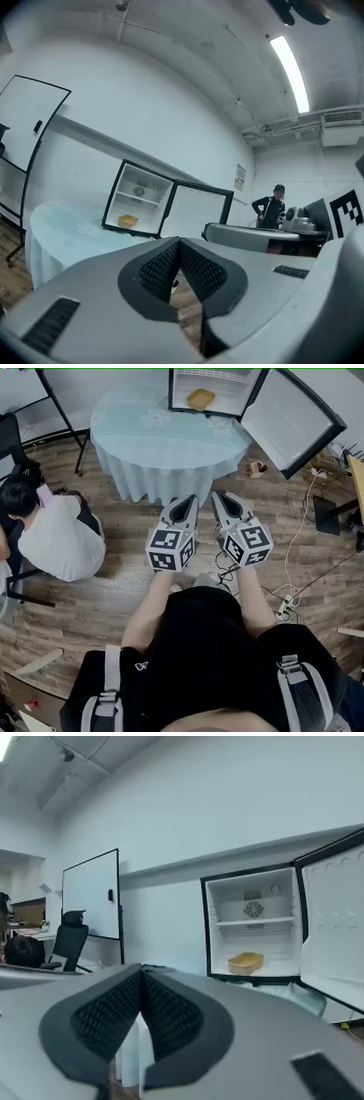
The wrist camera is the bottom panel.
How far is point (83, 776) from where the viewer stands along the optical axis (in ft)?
4.99

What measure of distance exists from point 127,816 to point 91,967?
2065mm

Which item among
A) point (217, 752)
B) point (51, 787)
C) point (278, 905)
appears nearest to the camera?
point (278, 905)

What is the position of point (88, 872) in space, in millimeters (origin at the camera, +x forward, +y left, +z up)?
(1617, 1083, 509)

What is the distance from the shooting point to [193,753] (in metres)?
1.10

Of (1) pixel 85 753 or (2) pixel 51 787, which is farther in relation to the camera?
(2) pixel 51 787

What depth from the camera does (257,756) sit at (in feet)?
2.96

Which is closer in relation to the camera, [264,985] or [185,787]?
[264,985]

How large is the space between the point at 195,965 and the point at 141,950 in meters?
0.84

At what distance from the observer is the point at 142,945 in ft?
5.50

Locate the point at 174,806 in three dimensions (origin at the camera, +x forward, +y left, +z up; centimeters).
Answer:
(125.7, 2.0, 99.0)

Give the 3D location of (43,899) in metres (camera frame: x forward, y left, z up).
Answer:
(2.511, 2.779, 0.267)

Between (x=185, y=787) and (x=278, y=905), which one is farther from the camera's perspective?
(x=185, y=787)

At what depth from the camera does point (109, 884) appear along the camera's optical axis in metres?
1.47

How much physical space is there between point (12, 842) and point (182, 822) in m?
2.88

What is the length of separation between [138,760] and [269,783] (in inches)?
62.52

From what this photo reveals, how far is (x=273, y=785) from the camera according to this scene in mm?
916

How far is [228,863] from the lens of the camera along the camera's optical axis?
1247 millimetres

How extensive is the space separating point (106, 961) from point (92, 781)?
107.73 inches

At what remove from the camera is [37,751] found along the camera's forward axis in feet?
2.74

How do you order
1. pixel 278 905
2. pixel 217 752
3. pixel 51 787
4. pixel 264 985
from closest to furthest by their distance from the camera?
pixel 264 985
pixel 278 905
pixel 217 752
pixel 51 787

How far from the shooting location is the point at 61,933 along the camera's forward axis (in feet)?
4.49

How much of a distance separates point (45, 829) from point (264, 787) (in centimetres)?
351.8
